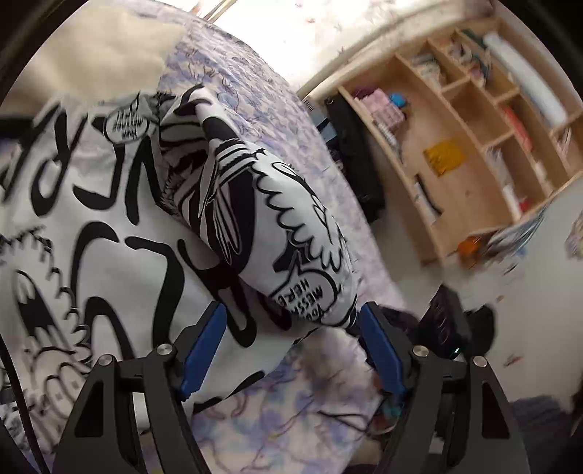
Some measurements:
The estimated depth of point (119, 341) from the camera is 116 mm.
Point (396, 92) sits 1206 mm from the camera.
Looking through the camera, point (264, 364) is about 203 mm away.
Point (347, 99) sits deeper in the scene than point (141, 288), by 985 mm.
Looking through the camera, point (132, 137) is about 164 mm away.
